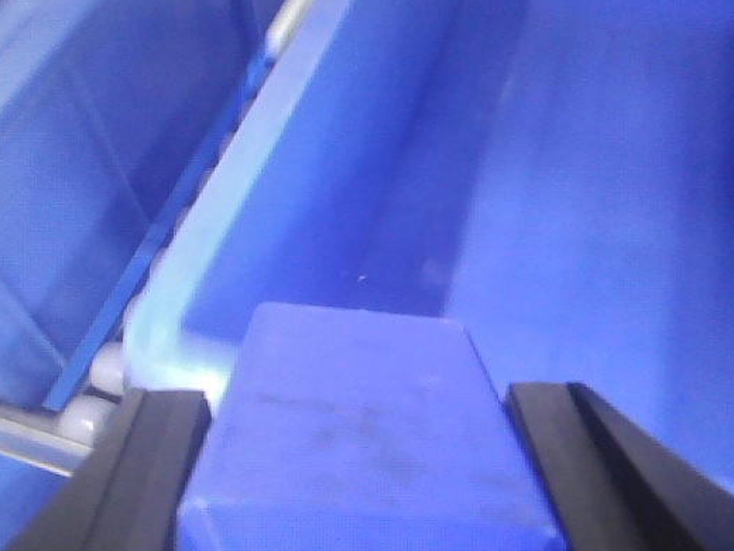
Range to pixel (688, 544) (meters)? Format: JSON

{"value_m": 0.074}

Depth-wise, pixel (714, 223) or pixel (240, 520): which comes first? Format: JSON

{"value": "pixel (240, 520)"}

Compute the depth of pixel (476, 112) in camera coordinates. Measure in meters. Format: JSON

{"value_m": 0.499}

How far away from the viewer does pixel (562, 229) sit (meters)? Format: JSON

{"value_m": 0.439}

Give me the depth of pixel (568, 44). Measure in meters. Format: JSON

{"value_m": 0.534}

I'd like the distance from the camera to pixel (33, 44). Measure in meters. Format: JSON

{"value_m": 0.306}

